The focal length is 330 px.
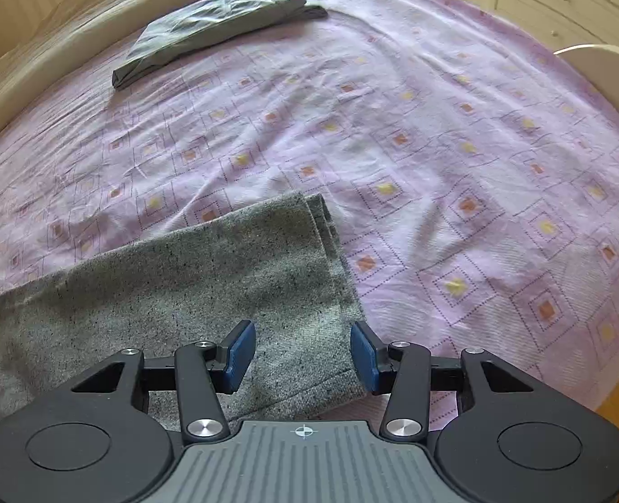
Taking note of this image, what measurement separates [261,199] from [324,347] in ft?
0.40

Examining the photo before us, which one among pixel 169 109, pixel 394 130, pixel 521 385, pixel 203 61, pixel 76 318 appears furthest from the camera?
pixel 203 61

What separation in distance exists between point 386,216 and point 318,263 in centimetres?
6.1

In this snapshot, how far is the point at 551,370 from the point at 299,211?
18.5 centimetres

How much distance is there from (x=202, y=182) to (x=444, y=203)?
18.8 cm

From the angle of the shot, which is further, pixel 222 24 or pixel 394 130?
pixel 222 24

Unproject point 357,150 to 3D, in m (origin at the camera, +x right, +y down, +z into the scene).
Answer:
(0.039, -0.080, 0.256)

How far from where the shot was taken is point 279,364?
16.5 centimetres

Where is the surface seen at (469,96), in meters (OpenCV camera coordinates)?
(0.155, -0.148, 0.270)

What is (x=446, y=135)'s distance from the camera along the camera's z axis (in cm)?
24.7

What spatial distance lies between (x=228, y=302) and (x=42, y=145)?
0.47m

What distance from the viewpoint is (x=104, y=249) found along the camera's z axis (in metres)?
0.25

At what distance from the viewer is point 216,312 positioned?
195 millimetres

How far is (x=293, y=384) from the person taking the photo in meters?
0.16

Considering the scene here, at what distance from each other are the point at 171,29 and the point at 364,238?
506 millimetres

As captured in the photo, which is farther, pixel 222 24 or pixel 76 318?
pixel 222 24

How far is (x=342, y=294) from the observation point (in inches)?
7.38

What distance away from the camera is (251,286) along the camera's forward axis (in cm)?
19.8

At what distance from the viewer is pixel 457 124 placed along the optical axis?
0.827ft

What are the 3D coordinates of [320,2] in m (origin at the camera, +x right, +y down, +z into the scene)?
(0.021, -0.414, 0.444)

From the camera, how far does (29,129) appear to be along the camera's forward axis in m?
0.45

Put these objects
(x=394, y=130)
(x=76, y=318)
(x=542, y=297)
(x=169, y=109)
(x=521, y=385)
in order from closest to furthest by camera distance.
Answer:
(x=521, y=385), (x=542, y=297), (x=76, y=318), (x=394, y=130), (x=169, y=109)

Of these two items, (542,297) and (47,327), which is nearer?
(542,297)
